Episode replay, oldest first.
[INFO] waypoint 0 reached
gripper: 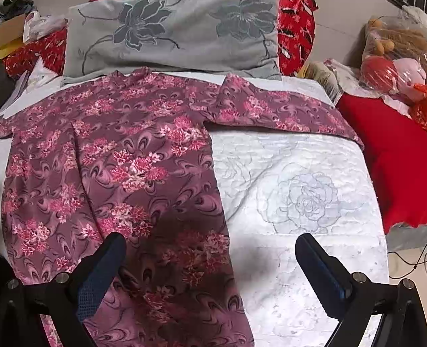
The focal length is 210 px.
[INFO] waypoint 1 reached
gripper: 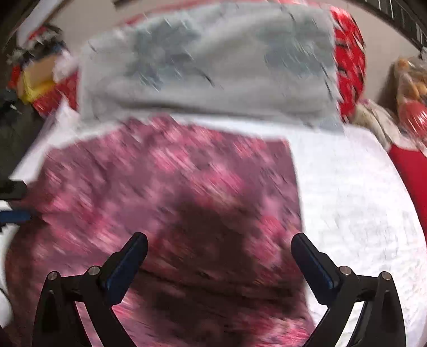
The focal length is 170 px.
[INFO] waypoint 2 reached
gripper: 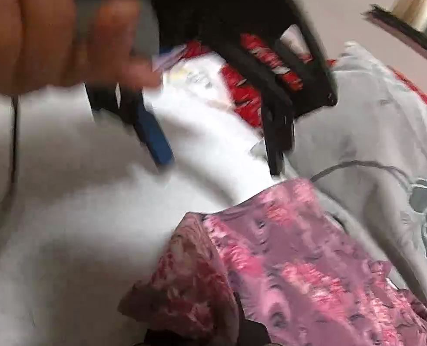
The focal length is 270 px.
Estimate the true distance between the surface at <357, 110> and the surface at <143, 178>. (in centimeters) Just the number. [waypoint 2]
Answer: 30.1
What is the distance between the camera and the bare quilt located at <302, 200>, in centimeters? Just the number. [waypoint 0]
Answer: 23.3
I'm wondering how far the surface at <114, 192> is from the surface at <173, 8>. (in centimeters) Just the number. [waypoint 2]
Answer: 13.4
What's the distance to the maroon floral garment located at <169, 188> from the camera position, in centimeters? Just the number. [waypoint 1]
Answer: 19.2
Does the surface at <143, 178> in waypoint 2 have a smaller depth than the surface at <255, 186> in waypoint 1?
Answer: No
